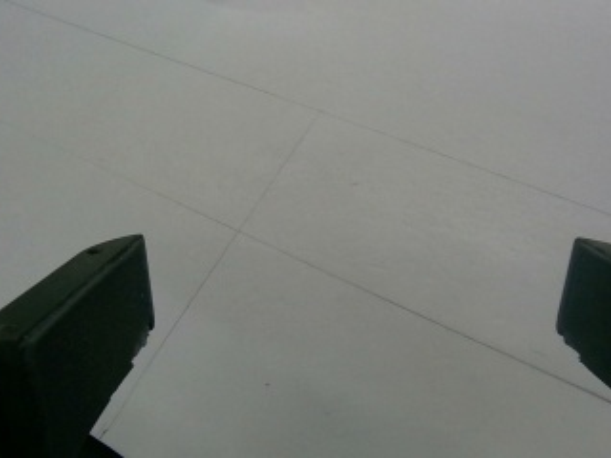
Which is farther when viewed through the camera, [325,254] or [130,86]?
[130,86]

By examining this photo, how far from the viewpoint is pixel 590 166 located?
22.5cm

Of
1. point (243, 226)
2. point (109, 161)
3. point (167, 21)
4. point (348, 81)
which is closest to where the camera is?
point (243, 226)

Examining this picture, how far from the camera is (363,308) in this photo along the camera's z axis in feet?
0.64

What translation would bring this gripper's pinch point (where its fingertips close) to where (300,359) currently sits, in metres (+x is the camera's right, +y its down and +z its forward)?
(-0.013, 0.052, 0.072)

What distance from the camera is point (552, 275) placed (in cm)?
19.7

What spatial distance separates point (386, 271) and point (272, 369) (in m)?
0.07

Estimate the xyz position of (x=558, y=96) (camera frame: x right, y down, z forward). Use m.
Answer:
(0.156, -0.082, 0.251)

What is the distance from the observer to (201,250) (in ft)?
0.70

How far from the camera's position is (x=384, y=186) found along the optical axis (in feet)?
0.74

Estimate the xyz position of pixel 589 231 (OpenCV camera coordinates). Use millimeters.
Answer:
(144, 1, 206)

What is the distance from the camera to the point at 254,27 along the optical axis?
295 mm

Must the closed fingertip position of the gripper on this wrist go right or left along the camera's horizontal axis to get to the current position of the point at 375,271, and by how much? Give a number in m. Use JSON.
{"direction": "right", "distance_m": 0.023}

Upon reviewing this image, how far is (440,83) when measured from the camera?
261 millimetres

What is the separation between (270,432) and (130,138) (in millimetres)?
184

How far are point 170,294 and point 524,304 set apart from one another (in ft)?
0.55

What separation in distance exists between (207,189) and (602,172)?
21.8cm

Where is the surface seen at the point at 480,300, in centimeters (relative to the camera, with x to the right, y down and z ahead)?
(8.2, 3.4, 19.3)

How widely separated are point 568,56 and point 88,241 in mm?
314

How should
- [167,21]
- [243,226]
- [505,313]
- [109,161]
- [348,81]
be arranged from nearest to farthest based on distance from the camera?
[505,313], [243,226], [109,161], [348,81], [167,21]

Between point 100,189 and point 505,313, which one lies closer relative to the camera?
point 505,313

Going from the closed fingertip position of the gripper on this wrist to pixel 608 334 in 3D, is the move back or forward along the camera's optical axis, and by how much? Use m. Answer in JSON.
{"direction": "back", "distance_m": 0.036}

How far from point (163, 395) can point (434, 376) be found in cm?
11.8

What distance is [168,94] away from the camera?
0.876 feet

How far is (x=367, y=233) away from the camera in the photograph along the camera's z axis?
0.697 feet

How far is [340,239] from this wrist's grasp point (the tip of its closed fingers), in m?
0.10

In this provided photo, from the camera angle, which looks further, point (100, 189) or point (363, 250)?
point (100, 189)
